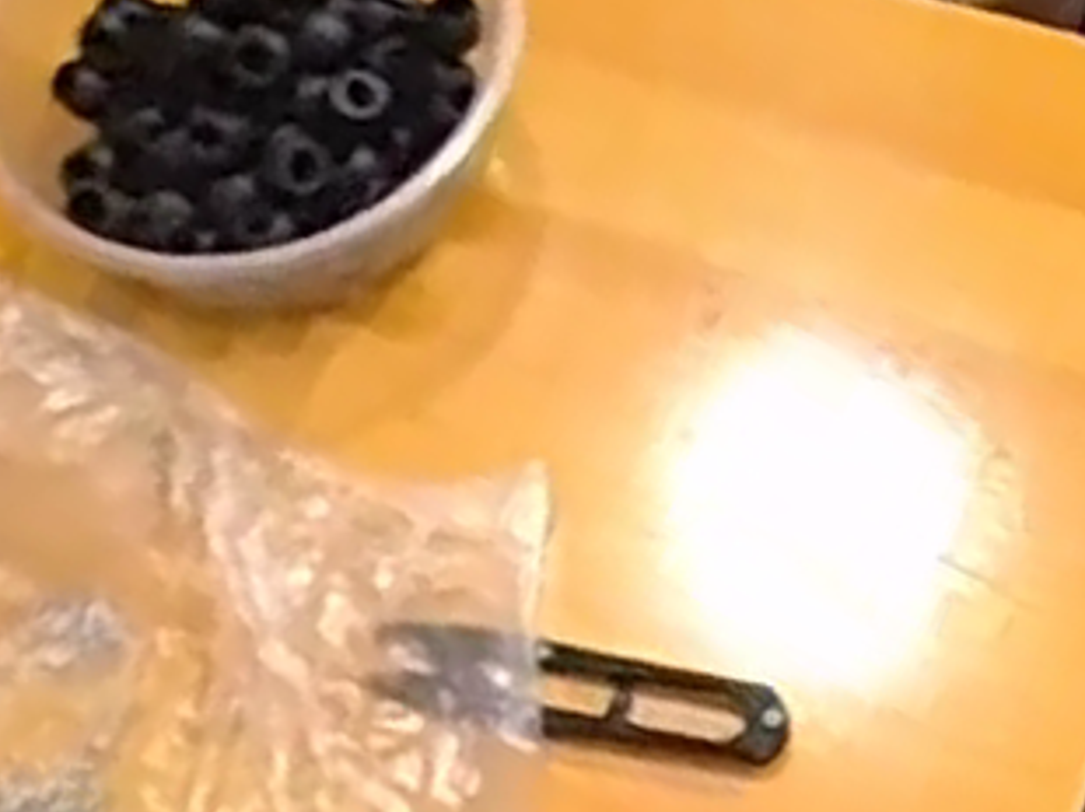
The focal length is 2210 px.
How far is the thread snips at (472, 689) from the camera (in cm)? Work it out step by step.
Endpoints: (383, 638), (790, 722)
Actual size ≈ 9.9 cm
Size in pixels = √((790 − 383)² + (722 − 638)²) = 416 px
Distance from the camera = focal length × actual size / size in pixels = 2210 × 9.9 / 416 = 52.6 cm
